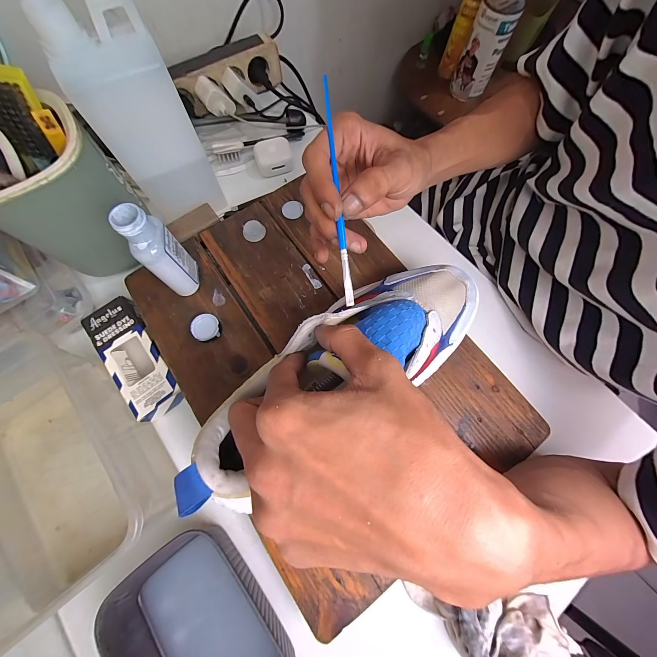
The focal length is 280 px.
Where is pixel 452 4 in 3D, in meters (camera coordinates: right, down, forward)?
(0.334, -0.868, 0.748)

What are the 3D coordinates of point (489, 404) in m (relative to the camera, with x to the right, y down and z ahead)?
(0.165, 0.078, 0.285)

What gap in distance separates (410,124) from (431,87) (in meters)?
0.268

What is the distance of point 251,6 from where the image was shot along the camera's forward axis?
49.7 centimetres

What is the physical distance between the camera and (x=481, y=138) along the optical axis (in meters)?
0.275

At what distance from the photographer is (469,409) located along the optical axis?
0.932ft

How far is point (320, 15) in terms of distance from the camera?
58.6 centimetres

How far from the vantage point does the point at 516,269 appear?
331mm

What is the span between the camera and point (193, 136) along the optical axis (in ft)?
1.020

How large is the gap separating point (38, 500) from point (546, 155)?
0.675 m

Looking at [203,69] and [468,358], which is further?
[203,69]

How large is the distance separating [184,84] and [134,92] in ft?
0.771

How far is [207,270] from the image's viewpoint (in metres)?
0.334

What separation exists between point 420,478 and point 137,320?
341mm

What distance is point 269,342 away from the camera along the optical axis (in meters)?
0.305

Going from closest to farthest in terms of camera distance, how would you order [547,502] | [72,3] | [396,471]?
[396,471] → [547,502] → [72,3]

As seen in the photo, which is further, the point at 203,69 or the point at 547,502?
the point at 203,69

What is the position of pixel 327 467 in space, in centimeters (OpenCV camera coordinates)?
(0.0, 5.7, 11.4)

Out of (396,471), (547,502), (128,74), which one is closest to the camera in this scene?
(396,471)

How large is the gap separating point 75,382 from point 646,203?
521 mm

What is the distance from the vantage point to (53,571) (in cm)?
25.9

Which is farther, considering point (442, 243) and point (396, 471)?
point (442, 243)

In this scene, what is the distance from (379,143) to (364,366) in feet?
0.579
